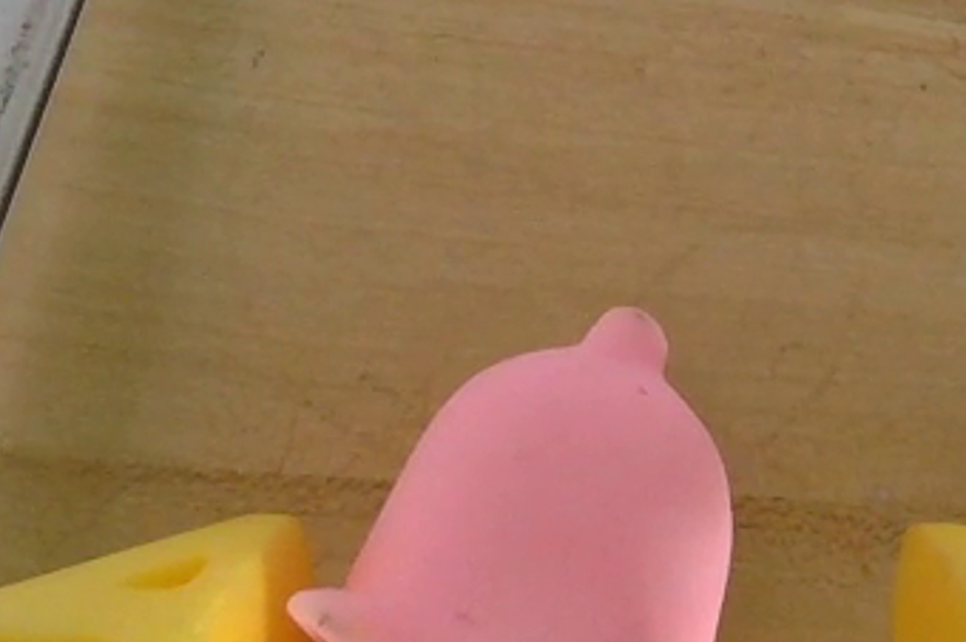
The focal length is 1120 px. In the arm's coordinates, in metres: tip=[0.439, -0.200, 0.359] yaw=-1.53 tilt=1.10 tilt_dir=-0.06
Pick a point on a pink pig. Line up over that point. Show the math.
Pink pig: at (529, 609)
Where the gripper would land: (606, 580)
Gap right in the image ~ -0.008 m
Gap up in the image ~ -0.007 m
Image right, in the arm's axes = (cos(yaw), sin(yaw)) = (cos(-1.53), sin(-1.53)) = (0.041, -0.999)
Image up, in the arm's axes = (-sin(yaw), cos(yaw)) = (0.999, 0.041)
Move = gap right * image right + gap up * image up = -0.008 * (0.041, -0.999) + (-0.007) * (0.999, 0.041) = (-0.007, 0.008) m
Goal = tip + move = (0.439, -0.200) + (-0.007, 0.008) = (0.432, -0.192) m
Length of the move = sqrt((-0.007)**2 + 0.008**2) = 0.011 m
Lined up to begin with (within 0.02 m)? 0.011 < 0.02, so yes
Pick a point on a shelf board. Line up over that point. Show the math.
Shelf board: at (771, 98)
Where the gripper would land: (606, 580)
Gap right in the image ~ 0.024 m
Gap up in the image ~ 0.066 m
Image right, in the arm's axes = (cos(yaw), sin(yaw)) = (cos(-1.53), sin(-1.53)) = (0.041, -0.999)
Image up, in the arm's axes = (-sin(yaw), cos(yaw)) = (0.999, 0.041)
Move = gap right * image right + gap up * image up = 0.024 * (0.041, -0.999) + 0.066 * (0.999, 0.041) = (0.067, -0.021) m
Goal = tip + move = (0.439, -0.200) + (0.067, -0.021) = (0.506, -0.221) m
Length of the move = sqrt(0.067**2 + (-0.021)**2) = 0.070 m
Lined up to begin with (within 0.02 m)? 0.070 >= 0.02, so no
